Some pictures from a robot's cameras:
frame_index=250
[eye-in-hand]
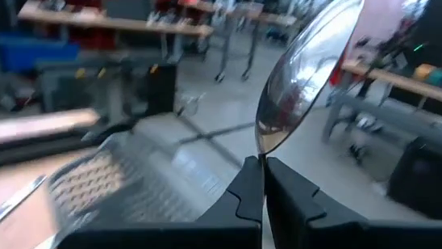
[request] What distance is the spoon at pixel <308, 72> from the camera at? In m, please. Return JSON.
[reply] {"answer_m": 0.09}
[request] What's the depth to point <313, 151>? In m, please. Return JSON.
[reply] {"answer_m": 2.38}
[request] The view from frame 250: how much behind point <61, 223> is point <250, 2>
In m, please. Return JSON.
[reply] {"answer_m": 3.20}
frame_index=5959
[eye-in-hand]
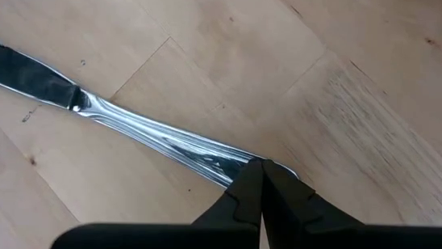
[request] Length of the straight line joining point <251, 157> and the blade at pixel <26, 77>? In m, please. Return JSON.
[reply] {"answer_m": 0.11}
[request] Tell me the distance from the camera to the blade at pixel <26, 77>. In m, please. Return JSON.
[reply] {"answer_m": 0.13}
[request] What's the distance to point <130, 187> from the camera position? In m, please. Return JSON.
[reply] {"answer_m": 0.12}
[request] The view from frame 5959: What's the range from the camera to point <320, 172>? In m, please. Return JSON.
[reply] {"answer_m": 0.11}
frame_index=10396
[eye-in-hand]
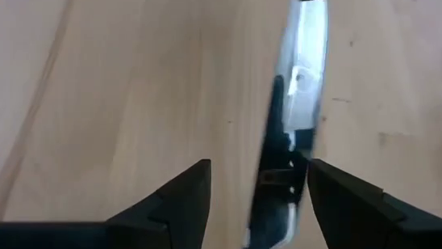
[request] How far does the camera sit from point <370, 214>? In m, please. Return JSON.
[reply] {"answer_m": 0.06}
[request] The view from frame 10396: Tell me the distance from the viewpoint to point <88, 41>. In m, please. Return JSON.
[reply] {"answer_m": 0.18}
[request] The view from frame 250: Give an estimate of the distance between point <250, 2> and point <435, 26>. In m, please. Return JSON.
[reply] {"answer_m": 2.19}
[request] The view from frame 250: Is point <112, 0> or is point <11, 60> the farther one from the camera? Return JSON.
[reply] {"answer": "point <112, 0>"}
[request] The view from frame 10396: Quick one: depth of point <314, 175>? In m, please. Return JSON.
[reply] {"answer_m": 0.10}
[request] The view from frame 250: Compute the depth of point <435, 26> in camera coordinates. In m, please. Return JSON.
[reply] {"answer_m": 2.64}
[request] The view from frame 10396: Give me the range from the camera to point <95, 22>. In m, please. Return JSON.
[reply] {"answer_m": 0.18}
